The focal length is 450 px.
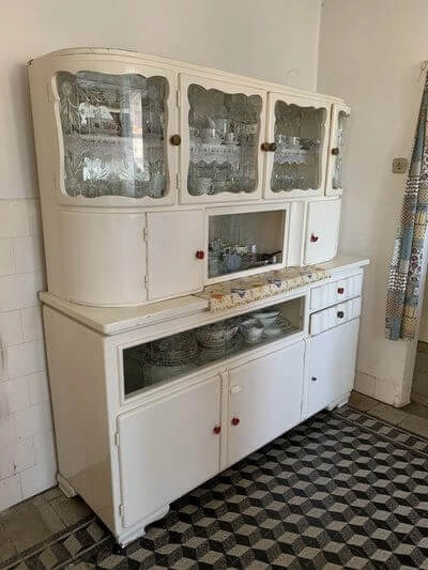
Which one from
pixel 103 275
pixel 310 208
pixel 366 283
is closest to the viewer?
pixel 103 275

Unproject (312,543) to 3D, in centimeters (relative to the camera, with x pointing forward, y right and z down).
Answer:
(168, 36, 96)

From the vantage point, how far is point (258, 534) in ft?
5.60

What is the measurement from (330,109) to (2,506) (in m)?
2.31

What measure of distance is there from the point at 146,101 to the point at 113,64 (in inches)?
6.5

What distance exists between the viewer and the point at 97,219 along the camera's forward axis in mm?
1502

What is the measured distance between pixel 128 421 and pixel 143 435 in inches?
3.8

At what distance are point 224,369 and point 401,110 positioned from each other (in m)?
1.68

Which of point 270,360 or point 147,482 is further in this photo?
point 270,360

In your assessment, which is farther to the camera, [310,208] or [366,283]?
[366,283]

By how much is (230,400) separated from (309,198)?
41.3 inches

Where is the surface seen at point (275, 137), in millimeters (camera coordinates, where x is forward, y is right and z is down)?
(2035, 278, -665)

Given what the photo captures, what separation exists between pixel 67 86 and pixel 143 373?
3.37ft

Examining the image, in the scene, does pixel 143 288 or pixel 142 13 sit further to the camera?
pixel 142 13

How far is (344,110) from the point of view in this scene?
2.33 m

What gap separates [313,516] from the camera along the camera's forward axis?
180cm

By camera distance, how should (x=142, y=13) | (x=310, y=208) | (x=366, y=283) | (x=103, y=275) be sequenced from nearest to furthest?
1. (x=103, y=275)
2. (x=142, y=13)
3. (x=310, y=208)
4. (x=366, y=283)

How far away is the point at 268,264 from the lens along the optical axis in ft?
7.07

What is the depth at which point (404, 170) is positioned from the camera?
2.41m

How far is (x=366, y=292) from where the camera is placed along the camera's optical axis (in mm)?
2703

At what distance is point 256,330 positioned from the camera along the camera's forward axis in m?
2.09

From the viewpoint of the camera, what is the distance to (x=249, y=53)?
2.33 m

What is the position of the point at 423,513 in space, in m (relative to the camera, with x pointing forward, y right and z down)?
(1.83, 0.85, 0.93)
